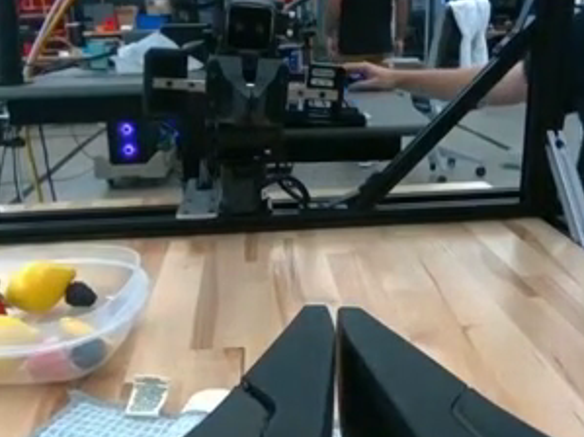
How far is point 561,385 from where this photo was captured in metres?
0.44

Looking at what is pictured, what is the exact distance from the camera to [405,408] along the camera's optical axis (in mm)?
69

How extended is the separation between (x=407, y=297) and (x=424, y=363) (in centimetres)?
51.5

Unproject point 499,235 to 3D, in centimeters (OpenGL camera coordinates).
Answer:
(23.9, -1.9, -73.8)

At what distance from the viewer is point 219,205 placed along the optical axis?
78.4cm

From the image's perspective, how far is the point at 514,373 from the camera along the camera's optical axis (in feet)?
1.51

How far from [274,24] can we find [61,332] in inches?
13.08

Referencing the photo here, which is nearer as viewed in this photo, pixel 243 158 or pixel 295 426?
pixel 295 426

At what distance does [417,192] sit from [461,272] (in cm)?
22.4

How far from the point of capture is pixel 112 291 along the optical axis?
1.812 ft

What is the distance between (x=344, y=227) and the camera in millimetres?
772

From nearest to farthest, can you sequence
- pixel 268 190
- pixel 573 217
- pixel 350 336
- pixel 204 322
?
pixel 350 336
pixel 204 322
pixel 573 217
pixel 268 190

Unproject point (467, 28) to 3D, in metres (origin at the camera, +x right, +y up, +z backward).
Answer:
(1.056, 1.147, -3.840)

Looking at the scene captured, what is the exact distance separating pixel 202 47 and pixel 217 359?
0.33 meters

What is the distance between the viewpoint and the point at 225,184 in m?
0.76

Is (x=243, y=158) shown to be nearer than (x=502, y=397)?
No

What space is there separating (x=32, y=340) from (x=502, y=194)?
0.61 meters

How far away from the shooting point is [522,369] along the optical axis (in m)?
0.46

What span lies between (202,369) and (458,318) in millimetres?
222

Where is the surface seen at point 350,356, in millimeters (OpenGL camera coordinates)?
(8, -19, -87)

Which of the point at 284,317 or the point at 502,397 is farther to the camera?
the point at 284,317

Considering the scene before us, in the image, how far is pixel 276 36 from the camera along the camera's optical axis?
594mm

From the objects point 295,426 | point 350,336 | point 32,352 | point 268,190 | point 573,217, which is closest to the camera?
point 295,426
